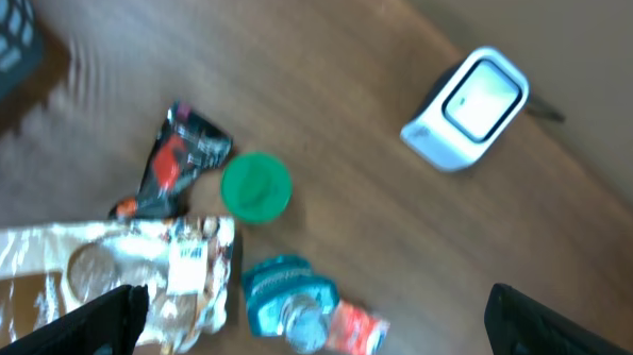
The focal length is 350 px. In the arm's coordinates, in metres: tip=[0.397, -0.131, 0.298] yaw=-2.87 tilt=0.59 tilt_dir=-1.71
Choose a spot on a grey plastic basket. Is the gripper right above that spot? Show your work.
Grey plastic basket: pixel (7, 41)
Where the gripper would land: (243, 231)
Offset right in the image ≈ -0.205 m
Offset up in the image ≈ 0.165 m
Image right, in the arm's axes = (cos(yaw), sin(yaw)) = (cos(-2.87), sin(-2.87)) = (-0.963, -0.268)
Image up, in the arm's axes = (-sin(yaw), cos(yaw)) = (0.268, -0.963)
Move = offset right × image right + offset up × image up = -0.205 × (-0.963, -0.268) + 0.165 × (0.268, -0.963) = (0.242, -0.104) m
New position = tip + move = (0.397, -0.131) + (0.242, -0.104) = (0.639, -0.235) m
Length of the move = √(0.242² + (-0.104)²) = 0.263 m
Lined up (within 0.02 m)? 0.263 ≥ 0.02, so no
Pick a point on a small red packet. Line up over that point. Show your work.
Small red packet: pixel (360, 330)
Where the gripper would land: (243, 231)
Offset right in the image ≈ 0.130 m
Offset up in the image ≈ -0.109 m
Image right, in the arm's axes = (cos(yaw), sin(yaw)) = (cos(-2.87), sin(-2.87)) = (-0.963, -0.268)
Image up, in the arm's axes = (-sin(yaw), cos(yaw)) = (0.268, -0.963)
Move = offset right × image right + offset up × image up = 0.130 × (-0.963, -0.268) + (-0.109) × (0.268, -0.963) = (-0.154, 0.070) m
New position = tip + move = (0.397, -0.131) + (-0.154, 0.070) = (0.243, -0.061) m
Length of the move = √((-0.154)² + 0.070²) = 0.169 m
Already lined up (within 0.02 m)? 0.169 ≥ 0.02, so no
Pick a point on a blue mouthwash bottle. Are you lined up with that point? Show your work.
Blue mouthwash bottle: pixel (290, 294)
Where the gripper would land: (243, 231)
Offset right in the image ≈ 0.028 m
Offset up in the image ≈ -0.040 m
Image right, in the arm's axes = (cos(yaw), sin(yaw)) = (cos(-2.87), sin(-2.87)) = (-0.963, -0.268)
Image up, in the arm's axes = (-sin(yaw), cos(yaw)) = (0.268, -0.963)
Move = offset right × image right + offset up × image up = 0.028 × (-0.963, -0.268) + (-0.040) × (0.268, -0.963) = (-0.038, 0.031) m
New position = tip + move = (0.397, -0.131) + (-0.038, 0.031) = (0.359, -0.100) m
Length of the move = √((-0.038)² + 0.031²) = 0.049 m
Lined up (within 0.02 m)? 0.049 ≥ 0.02, so no
